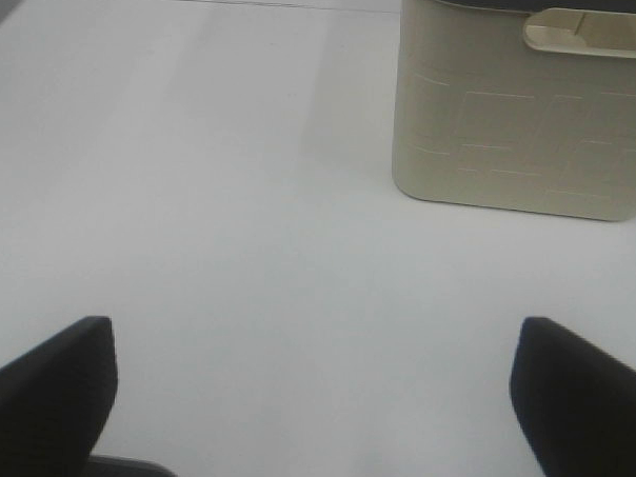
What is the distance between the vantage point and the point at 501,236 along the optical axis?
17.36 inches

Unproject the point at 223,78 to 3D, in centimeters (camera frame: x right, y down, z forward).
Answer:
(-10.5, -17.8, 58.0)

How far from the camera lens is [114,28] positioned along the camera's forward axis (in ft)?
2.11

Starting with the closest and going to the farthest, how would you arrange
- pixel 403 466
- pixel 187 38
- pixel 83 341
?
1. pixel 83 341
2. pixel 403 466
3. pixel 187 38

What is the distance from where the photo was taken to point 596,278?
1.360ft

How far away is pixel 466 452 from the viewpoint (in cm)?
33.5

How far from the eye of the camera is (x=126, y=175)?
485 mm

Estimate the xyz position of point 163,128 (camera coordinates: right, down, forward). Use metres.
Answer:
(-0.155, -0.110, 0.526)

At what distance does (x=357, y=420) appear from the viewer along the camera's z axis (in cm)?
34.7

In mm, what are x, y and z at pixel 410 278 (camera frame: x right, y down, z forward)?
(72, 31, 414)

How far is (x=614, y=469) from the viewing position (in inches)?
3.43

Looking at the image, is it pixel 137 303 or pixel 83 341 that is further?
pixel 137 303

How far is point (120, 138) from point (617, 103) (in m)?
0.43

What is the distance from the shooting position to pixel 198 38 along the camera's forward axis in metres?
0.63

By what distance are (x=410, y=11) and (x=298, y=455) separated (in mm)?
290

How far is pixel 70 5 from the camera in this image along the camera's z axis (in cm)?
67.7

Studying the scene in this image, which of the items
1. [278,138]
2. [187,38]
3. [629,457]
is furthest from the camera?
[187,38]

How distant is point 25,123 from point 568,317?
0.53 m

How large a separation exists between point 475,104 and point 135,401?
1.008 ft

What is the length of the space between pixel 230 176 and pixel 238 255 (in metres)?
0.09

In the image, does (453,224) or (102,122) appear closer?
(453,224)

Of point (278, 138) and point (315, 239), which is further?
point (278, 138)

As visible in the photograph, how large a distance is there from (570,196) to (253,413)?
0.30 m
